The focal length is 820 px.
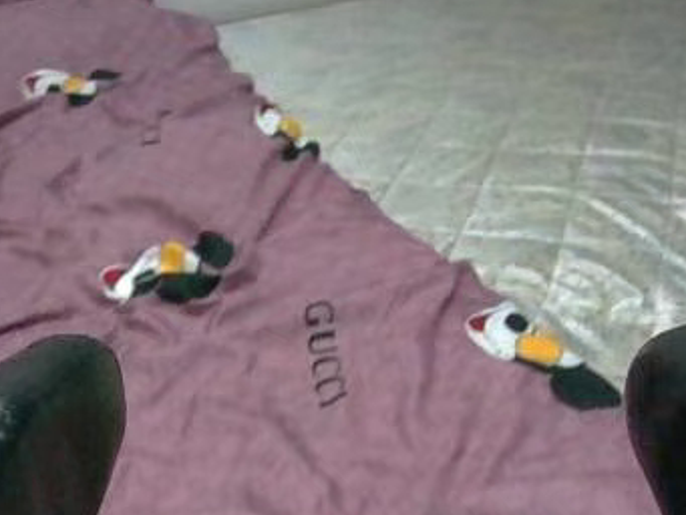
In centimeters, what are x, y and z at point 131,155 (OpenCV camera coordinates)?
(-23.3, -11.0, 91.0)

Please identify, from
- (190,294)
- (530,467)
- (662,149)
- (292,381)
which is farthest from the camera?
(662,149)

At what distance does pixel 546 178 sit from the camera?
903mm

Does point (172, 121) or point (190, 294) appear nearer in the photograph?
point (190, 294)

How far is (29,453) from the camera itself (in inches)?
2.86

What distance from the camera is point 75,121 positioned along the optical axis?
1.005m

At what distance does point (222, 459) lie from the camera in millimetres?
524

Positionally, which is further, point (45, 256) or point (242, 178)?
point (242, 178)

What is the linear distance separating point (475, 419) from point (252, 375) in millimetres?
166

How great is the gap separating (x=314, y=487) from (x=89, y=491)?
0.423 meters

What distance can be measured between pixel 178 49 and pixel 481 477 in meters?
0.862

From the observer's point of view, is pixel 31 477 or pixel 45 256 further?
pixel 45 256

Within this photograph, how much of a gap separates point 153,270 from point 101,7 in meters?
0.657

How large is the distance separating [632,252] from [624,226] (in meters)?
0.047

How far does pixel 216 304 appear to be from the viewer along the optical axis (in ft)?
2.190

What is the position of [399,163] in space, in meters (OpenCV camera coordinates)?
(0.063, -0.105, 0.950)

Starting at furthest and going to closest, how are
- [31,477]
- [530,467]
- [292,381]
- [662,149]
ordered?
[662,149] → [292,381] → [530,467] → [31,477]

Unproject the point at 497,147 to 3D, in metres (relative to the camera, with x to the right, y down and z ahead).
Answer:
(0.179, -0.126, 0.973)

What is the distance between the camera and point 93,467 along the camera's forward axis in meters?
0.094

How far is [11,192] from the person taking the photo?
866mm

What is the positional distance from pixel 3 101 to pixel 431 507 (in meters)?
0.794

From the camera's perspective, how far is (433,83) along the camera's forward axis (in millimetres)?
1155

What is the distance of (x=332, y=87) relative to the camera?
116.6 cm
